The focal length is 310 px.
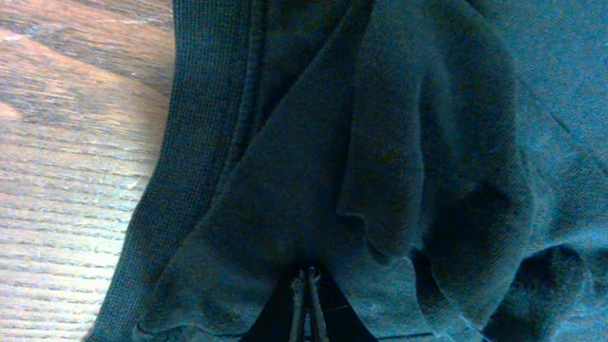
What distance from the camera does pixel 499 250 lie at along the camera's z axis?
9.8cm

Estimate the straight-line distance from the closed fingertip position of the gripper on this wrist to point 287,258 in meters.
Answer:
0.008

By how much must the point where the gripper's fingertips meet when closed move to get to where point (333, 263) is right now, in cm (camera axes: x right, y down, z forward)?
(1.0, -0.4, 0.5)

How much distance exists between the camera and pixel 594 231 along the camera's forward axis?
0.357 ft

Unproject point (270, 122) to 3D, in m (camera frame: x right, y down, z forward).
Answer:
(-0.010, -0.014, 0.087)

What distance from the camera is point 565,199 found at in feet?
0.348

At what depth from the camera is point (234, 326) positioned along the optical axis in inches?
4.01

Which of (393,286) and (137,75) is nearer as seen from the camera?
(137,75)

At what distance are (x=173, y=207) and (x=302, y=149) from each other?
0.134 ft

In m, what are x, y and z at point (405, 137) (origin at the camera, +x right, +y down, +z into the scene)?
(0.029, -0.010, 0.090)

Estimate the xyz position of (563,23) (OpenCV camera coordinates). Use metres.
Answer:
(0.077, -0.044, 0.091)

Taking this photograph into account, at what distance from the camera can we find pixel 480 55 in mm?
90

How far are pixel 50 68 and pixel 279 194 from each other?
0.218ft

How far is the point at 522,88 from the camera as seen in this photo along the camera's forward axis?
0.095 metres

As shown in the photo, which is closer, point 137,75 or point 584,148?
point 137,75

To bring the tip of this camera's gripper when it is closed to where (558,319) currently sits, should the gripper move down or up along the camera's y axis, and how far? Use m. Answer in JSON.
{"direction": "down", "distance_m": 0.022}

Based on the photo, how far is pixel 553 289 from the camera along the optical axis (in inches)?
4.47

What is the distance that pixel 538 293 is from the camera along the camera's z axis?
11.4 centimetres

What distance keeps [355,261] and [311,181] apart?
0.031 m

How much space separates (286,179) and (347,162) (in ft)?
0.062

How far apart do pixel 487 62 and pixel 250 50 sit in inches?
2.72

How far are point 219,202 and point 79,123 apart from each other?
0.137 ft

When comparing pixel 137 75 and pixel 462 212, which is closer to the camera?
pixel 137 75

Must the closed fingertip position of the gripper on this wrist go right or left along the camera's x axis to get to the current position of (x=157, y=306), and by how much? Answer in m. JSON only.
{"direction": "left", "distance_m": 0.046}

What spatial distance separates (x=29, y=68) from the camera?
0.248 feet
